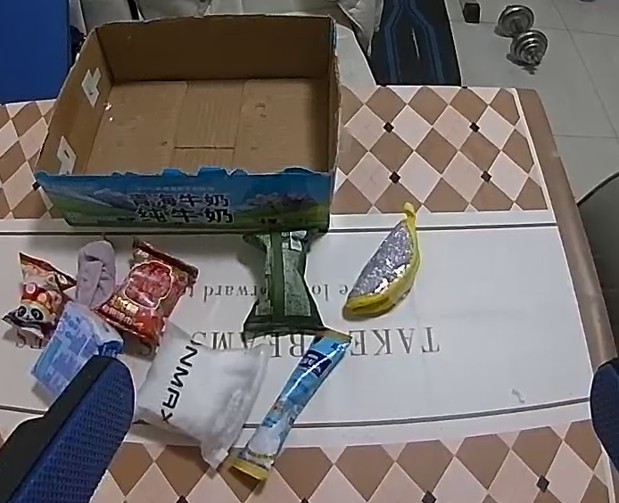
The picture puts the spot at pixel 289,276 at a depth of 55.9 centimeters.
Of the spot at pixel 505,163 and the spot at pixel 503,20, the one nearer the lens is the spot at pixel 505,163.
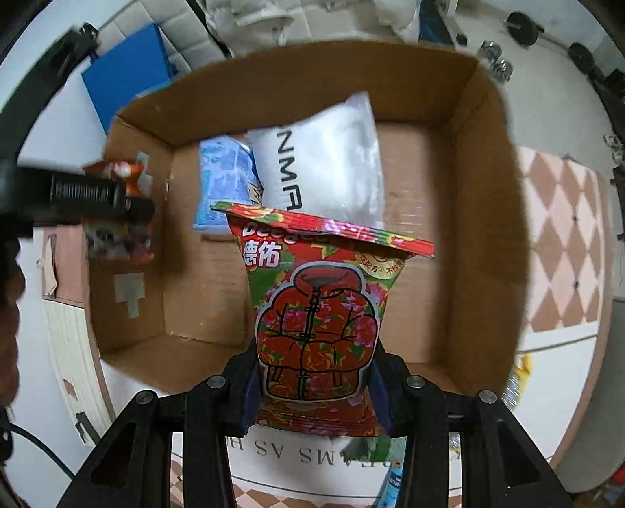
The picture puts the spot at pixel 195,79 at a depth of 15.2 centimeters.
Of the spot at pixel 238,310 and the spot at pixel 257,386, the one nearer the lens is the spot at pixel 257,386.
